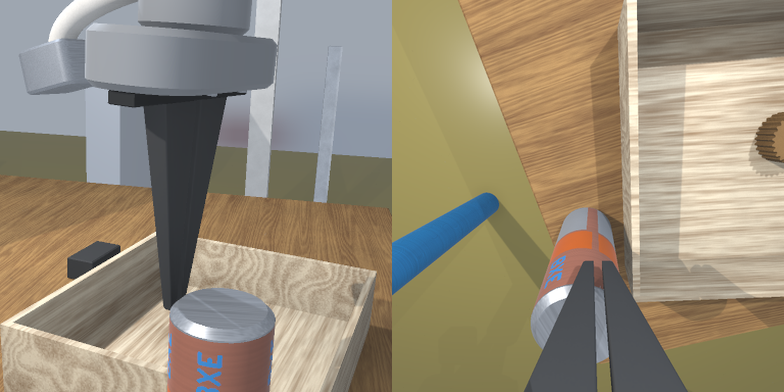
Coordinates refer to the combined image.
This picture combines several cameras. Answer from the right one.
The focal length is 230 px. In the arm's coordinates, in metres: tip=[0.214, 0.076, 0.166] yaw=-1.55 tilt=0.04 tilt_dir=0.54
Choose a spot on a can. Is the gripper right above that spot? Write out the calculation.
Can: pixel (564, 267)
Going straight down, the gripper lands at: (596, 199)
Error right in the picture ≈ -0.020 m
Error up in the picture ≈ -0.009 m
Picture right, in the arm's axes = (cos(yaw), sin(yaw)) = (cos(-1.55), sin(-1.55)) = (0.021, -1.000)
Picture up, in the arm's axes = (-sin(yaw), cos(yaw)) = (1.000, 0.021)
Move = error right · picture right + error up · picture up = -0.020 · (0.021, -1.000) + (-0.009) · (1.000, 0.021) = (-0.009, 0.020) m
New position = tip + move = (0.214, 0.076) + (-0.009, 0.020) = (0.205, 0.096) m
Length of the move = √((-0.009)² + 0.020²) = 0.022 m
Lined up (within 0.02 m)? 0.022 ≥ 0.02, so no
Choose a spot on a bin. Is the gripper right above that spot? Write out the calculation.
Bin: pixel (700, 148)
Going straight down, the gripper lands at: (596, 199)
Error right in the picture ≈ 0.100 m
Error up in the picture ≈ 0.053 m
Picture right, in the arm's axes = (cos(yaw), sin(yaw)) = (cos(-1.55), sin(-1.55)) = (0.021, -1.000)
Picture up, in the arm's axes = (-sin(yaw), cos(yaw)) = (1.000, 0.021)
Move = error right · picture right + error up · picture up = 0.100 · (0.021, -1.000) + 0.053 · (1.000, 0.021) = (0.055, -0.099) m
New position = tip + move = (0.214, 0.076) + (0.055, -0.099) = (0.269, -0.023) m
Length of the move = √(0.055² + (-0.099)²) = 0.113 m
Lined up (within 0.02 m)? 0.113 ≥ 0.02, so no
